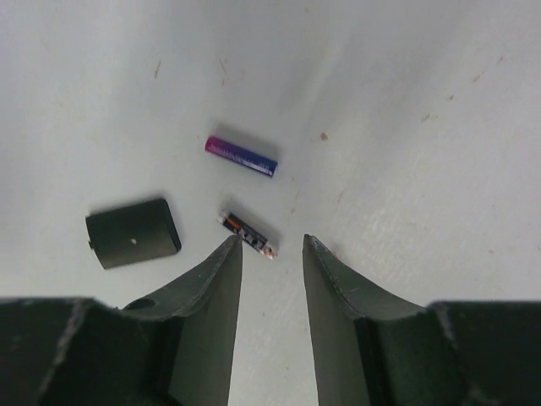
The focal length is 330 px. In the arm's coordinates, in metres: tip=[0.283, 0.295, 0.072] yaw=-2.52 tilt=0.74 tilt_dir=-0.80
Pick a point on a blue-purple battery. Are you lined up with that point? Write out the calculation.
Blue-purple battery: pixel (218, 147)
Going straight down, the gripper lands at: (284, 218)
Gap right in the image ≈ -0.037 m
Gap up in the image ≈ 0.043 m
Image right, in the arm's axes = (cos(yaw), sin(yaw)) = (cos(-2.52), sin(-2.52)) = (-0.813, -0.582)
Image up, in the arm's axes = (-sin(yaw), cos(yaw)) = (0.582, -0.813)
Move = gap right × image right + gap up × image up = -0.037 × (-0.813, -0.582) + 0.043 × (0.582, -0.813) = (0.055, -0.013) m
New position = tip + move = (0.283, 0.295) + (0.055, -0.013) = (0.338, 0.282) m
Length of the move = √(0.055² + (-0.013)²) = 0.057 m
Lined up (within 0.02 m)? 0.057 ≥ 0.02, so no
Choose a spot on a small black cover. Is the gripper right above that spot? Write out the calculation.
Small black cover: pixel (136, 233)
Going straight down, the gripper lands at: (284, 218)
Gap right in the image ≈ -0.094 m
Gap up in the image ≈ -0.010 m
Image right, in the arm's axes = (cos(yaw), sin(yaw)) = (cos(-2.52), sin(-2.52)) = (-0.813, -0.582)
Image up, in the arm's axes = (-sin(yaw), cos(yaw)) = (0.582, -0.813)
Move = gap right × image right + gap up × image up = -0.094 × (-0.813, -0.582) + (-0.010) × (0.582, -0.813) = (0.071, 0.063) m
New position = tip + move = (0.283, 0.295) + (0.071, 0.063) = (0.354, 0.358) m
Length of the move = √(0.071² + 0.063²) = 0.095 m
Lined up (within 0.02 m)? 0.095 ≥ 0.02, so no
